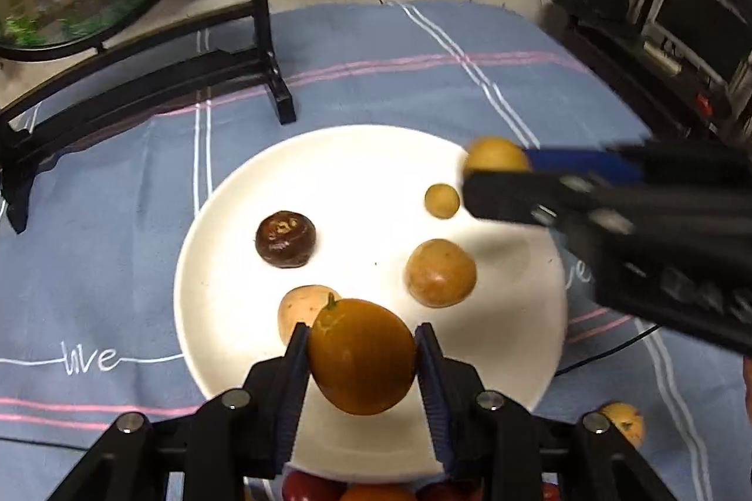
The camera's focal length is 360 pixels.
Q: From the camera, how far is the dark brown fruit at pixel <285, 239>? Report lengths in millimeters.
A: 231 millimeters
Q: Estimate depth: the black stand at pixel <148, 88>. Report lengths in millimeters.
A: 311 millimeters
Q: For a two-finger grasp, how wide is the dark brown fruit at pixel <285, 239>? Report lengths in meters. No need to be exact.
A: 0.04 meters
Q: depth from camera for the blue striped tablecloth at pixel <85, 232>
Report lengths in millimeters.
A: 258 millimeters
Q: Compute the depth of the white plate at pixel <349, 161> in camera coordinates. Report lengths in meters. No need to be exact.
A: 0.28 meters
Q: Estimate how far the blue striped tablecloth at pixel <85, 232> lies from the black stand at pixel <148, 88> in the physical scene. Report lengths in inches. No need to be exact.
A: 6 inches
